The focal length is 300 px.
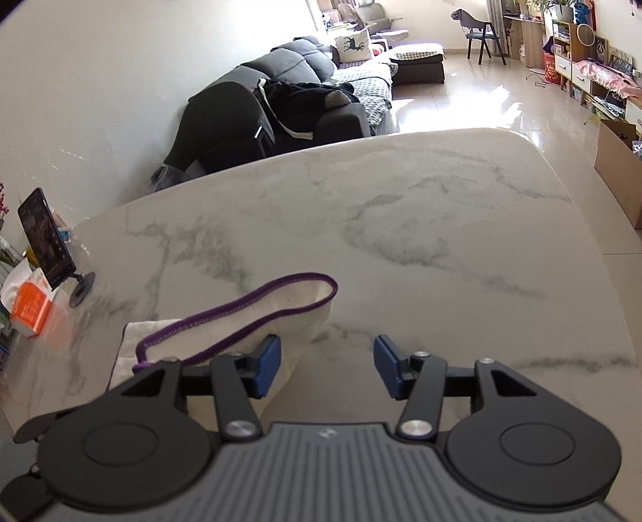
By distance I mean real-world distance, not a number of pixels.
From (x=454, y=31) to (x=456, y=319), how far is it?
4654 millimetres

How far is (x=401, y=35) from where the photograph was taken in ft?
9.96

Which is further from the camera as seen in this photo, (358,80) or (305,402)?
(358,80)

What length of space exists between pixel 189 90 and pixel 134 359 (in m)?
1.46

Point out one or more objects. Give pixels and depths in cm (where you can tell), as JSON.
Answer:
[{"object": "orange box", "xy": [30, 307]}, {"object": "stand", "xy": [82, 290], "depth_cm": 40.1}, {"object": "towel", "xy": [241, 325]}, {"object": "dark sofa", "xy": [230, 110], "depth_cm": 99.1}]

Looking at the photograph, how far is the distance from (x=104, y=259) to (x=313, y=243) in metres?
0.44

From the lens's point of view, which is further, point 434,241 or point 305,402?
point 434,241

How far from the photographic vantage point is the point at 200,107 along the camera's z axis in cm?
101.1

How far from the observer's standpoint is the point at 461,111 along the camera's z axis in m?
2.00

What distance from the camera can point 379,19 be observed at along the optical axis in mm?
3177

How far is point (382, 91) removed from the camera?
5.577ft

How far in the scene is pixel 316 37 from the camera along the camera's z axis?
246.5cm

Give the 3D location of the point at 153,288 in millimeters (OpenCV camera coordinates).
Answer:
(-226, 26, 332)

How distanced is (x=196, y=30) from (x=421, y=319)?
1.85 m

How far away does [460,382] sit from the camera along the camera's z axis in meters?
0.08

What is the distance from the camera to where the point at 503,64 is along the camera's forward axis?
272.6 centimetres

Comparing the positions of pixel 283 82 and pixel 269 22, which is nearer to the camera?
pixel 283 82

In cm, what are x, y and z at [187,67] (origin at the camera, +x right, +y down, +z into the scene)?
(-73.7, -103.2, 115.1)
